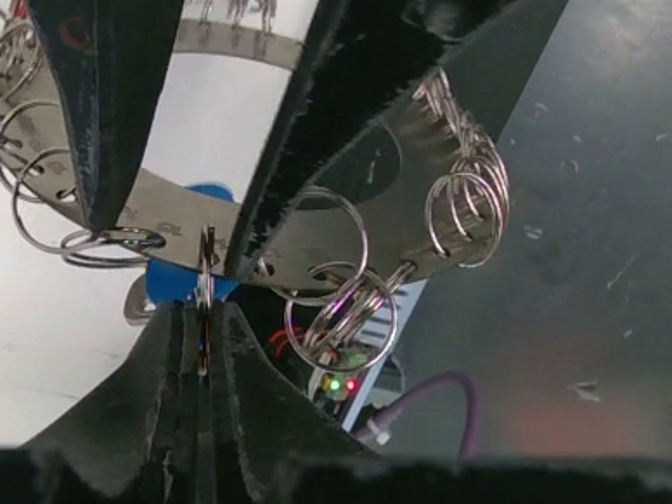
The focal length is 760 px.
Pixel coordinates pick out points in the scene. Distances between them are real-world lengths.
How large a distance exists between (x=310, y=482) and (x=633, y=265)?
1.684 ft

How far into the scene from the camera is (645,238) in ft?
1.65

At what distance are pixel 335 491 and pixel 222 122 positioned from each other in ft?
1.28

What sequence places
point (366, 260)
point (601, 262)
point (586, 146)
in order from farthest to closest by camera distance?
point (601, 262) > point (586, 146) > point (366, 260)

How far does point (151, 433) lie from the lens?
0.08 meters

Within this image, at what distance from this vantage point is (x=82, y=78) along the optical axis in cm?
10.0

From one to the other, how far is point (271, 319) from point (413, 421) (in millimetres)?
145

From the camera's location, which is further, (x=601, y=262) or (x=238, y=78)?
(x=601, y=262)

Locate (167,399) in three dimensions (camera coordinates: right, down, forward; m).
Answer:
(-0.021, 0.018, 0.092)

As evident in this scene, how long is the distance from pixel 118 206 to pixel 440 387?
0.43 m

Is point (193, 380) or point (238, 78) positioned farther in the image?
point (238, 78)

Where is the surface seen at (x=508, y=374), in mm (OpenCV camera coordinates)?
(115, 83, 541)

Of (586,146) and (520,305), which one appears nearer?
(586,146)

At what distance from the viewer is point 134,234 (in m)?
0.15

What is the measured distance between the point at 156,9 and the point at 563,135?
37.8 centimetres

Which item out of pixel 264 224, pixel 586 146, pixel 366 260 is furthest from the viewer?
pixel 586 146

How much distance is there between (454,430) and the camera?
56.0cm

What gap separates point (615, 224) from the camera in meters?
0.49

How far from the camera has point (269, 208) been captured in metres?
0.11

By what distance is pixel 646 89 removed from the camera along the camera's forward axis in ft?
1.48

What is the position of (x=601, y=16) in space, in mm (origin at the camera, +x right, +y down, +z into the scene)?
(140, -127, 424)

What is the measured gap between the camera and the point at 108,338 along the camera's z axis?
468mm

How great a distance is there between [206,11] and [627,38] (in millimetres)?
233
